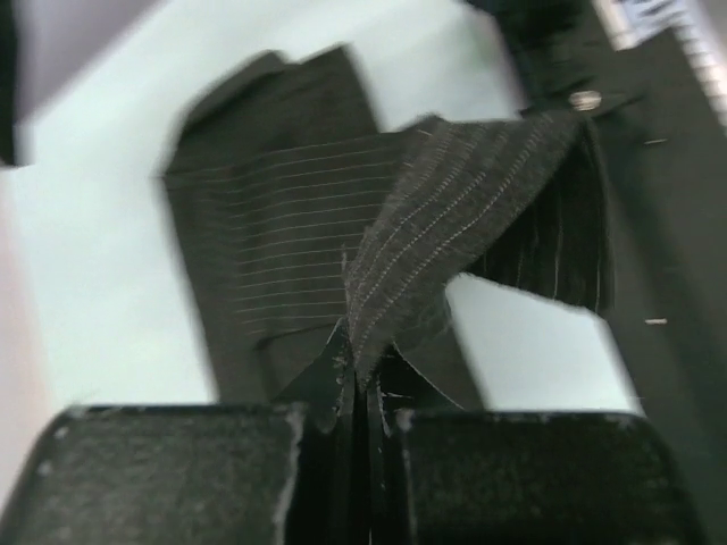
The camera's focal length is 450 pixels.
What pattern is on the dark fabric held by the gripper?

Thin light pinstripes

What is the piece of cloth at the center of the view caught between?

The two gripper fingers

For this image, determine the depth of the spot at pixel (x=274, y=227). (Unit: cm)

44.2 cm

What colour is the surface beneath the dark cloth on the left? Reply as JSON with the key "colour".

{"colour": "white"}

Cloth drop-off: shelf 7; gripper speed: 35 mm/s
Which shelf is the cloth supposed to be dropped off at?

Shelf 7

Has the spot at (x=70, y=99) got more than 100 cm of space between it and the camera?

nope

